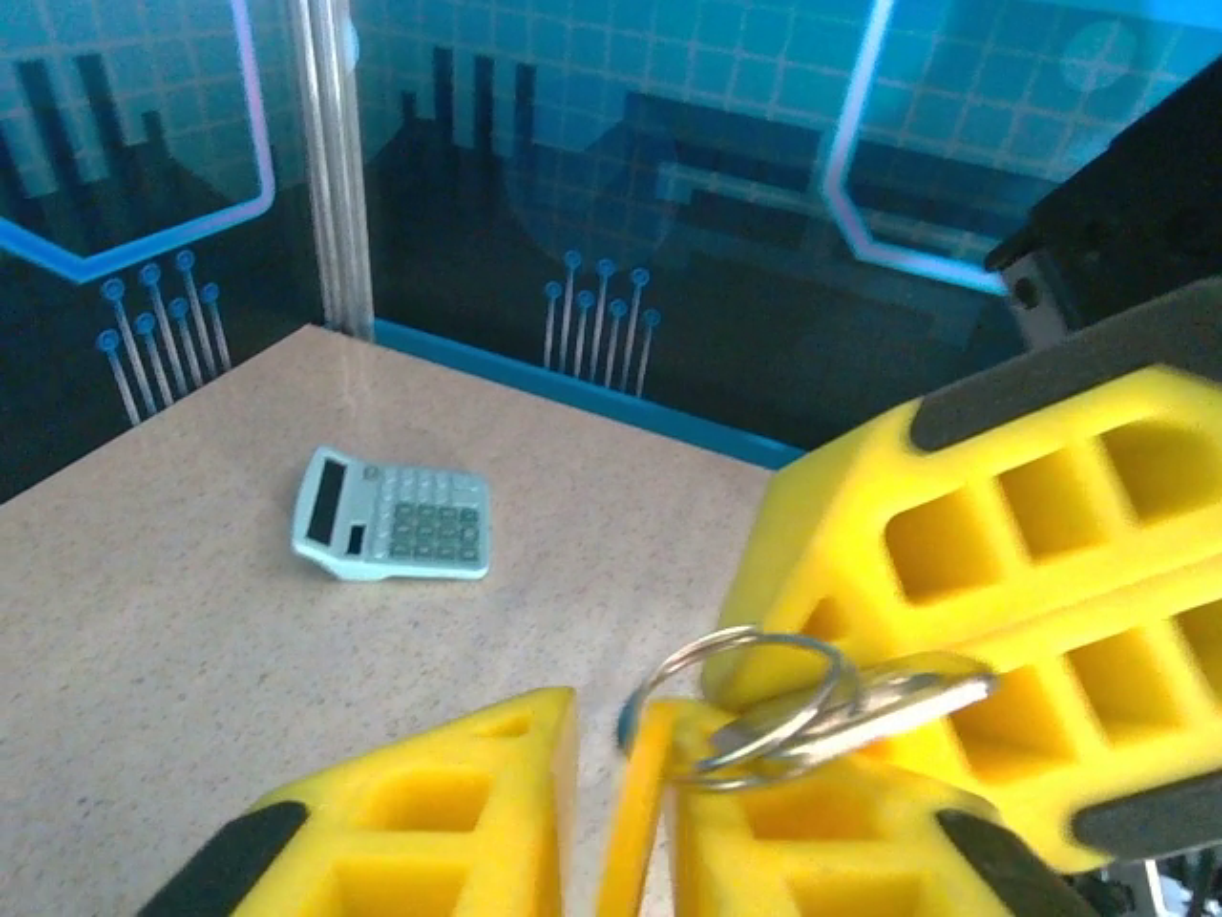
Suppose someone at the camera is told the pale calculator is leftward of the grey metal key located at 915,705. Were they told the truth?
Answer: yes
Does the pale calculator appear somewhere other than right of the photo's centre?
Answer: yes
Does `assert z(the grey metal key located at 915,705) >= z(the pale calculator)` pass, with z the distance along the camera's optical axis?
Answer: no
